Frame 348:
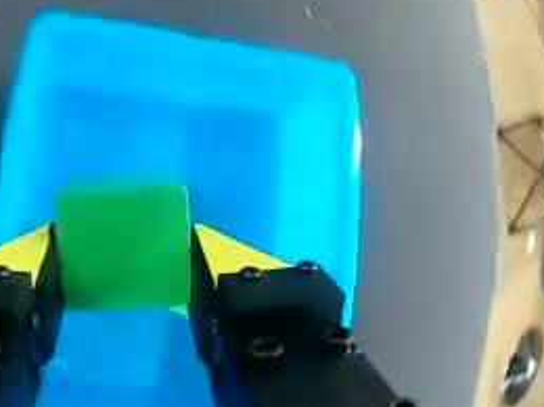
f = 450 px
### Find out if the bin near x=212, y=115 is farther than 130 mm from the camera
Yes

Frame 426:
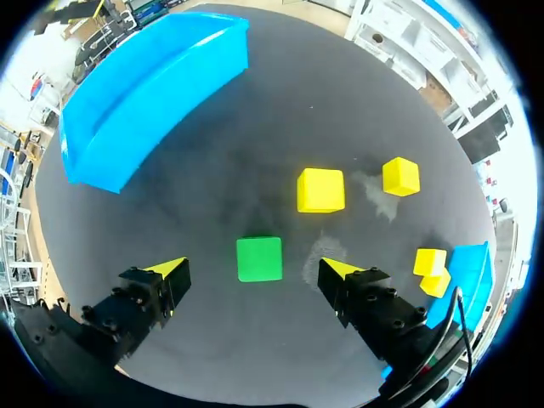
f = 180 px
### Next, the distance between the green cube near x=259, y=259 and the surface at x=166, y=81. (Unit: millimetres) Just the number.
159

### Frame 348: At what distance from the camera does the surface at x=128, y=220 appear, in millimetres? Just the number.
105

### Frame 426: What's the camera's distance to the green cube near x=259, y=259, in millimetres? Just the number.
113

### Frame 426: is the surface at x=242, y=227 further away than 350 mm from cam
No

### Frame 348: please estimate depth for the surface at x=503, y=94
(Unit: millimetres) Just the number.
1485

